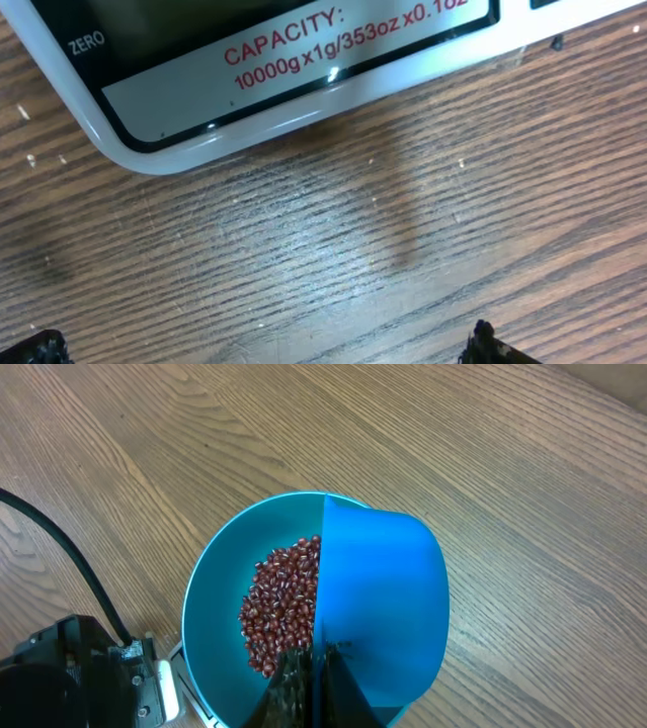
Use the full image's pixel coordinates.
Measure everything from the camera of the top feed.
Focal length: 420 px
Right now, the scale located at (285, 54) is 6 cm from the gripper tips.
